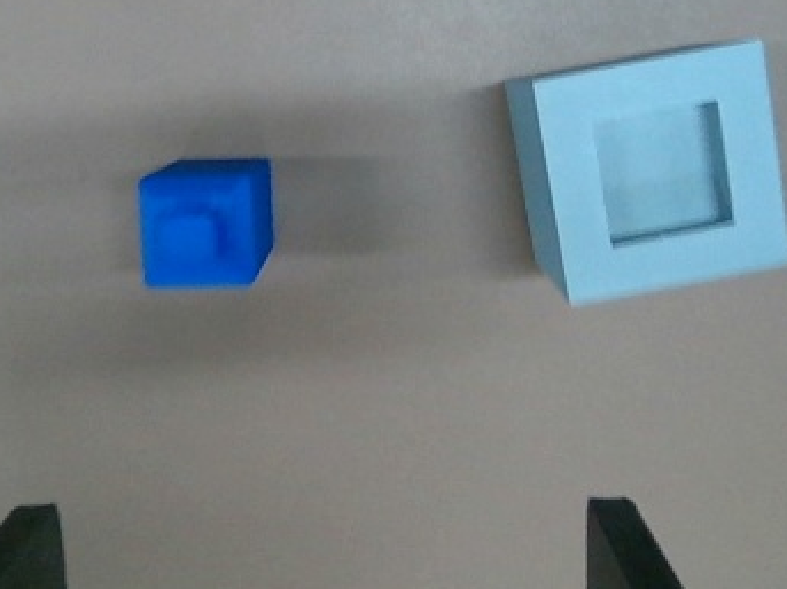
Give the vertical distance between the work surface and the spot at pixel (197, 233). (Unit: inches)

3.2 inches

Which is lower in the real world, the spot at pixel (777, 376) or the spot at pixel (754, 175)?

the spot at pixel (777, 376)

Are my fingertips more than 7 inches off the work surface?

yes

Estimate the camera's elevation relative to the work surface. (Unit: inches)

16.4 inches

